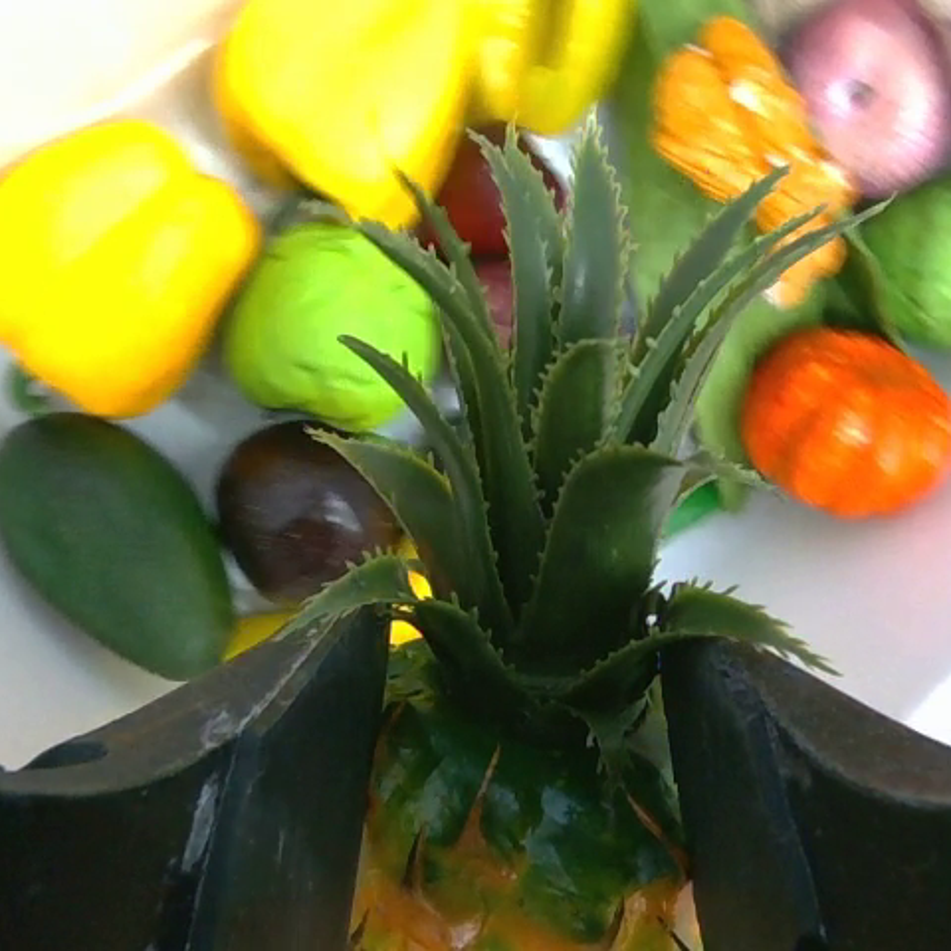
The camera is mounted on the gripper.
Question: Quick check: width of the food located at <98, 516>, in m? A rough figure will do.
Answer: Just about 0.05 metres.

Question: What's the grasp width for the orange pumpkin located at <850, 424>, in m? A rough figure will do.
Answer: Best guess: 0.08 metres.

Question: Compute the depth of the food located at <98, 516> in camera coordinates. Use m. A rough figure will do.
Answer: 0.26 metres from the camera.

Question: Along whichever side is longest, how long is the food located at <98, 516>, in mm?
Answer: That's around 91 millimetres.

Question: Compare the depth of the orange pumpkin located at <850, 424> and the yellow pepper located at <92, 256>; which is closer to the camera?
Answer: Pretty sure it's the yellow pepper.

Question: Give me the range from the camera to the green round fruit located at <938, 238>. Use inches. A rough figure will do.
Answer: It's about 13 inches away.

